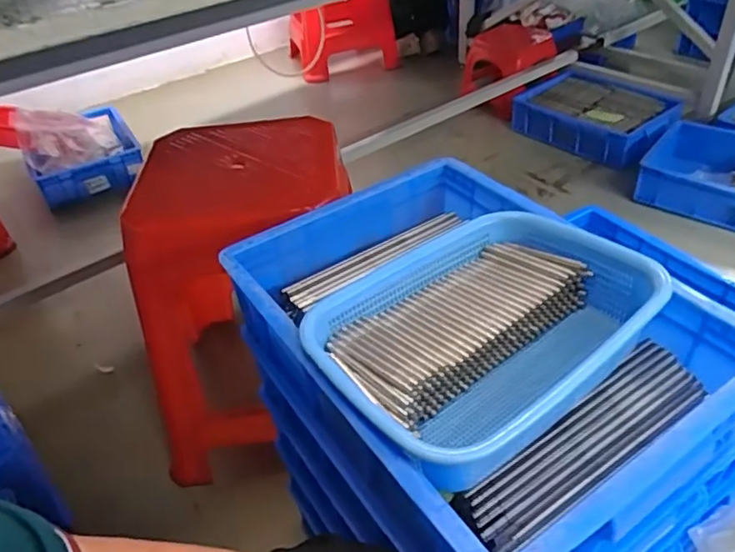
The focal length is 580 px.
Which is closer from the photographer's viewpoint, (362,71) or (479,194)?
(479,194)

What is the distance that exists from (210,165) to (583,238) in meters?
0.512

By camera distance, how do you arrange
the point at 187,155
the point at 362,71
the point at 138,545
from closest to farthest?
the point at 138,545
the point at 187,155
the point at 362,71

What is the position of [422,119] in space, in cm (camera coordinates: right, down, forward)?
(15.3, -43.3, 161.5)

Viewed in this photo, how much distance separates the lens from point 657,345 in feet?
1.676

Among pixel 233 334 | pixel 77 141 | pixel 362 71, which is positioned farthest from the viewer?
pixel 362 71

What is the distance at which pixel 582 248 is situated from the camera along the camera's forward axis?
1.823ft

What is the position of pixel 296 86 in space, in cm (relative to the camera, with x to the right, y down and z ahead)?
(-26.1, -69.5, 213.8)

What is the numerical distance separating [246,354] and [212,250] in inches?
20.12

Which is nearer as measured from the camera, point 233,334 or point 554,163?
point 233,334

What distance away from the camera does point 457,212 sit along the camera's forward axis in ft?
2.321

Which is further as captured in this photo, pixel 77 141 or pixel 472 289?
pixel 77 141

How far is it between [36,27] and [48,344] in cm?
106.9

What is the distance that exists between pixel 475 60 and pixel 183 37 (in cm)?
148.7

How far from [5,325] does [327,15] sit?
4.690ft

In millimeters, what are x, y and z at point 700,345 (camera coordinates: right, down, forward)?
(282, 59, 495)

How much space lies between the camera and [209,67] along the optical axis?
216.4 cm

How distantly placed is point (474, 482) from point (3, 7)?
23.13 inches

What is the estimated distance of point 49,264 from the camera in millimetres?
1485

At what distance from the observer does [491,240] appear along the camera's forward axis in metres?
0.604

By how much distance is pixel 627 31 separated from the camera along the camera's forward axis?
83.58 inches

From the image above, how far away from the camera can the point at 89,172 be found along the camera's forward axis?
1565mm

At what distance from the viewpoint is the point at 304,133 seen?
0.872m
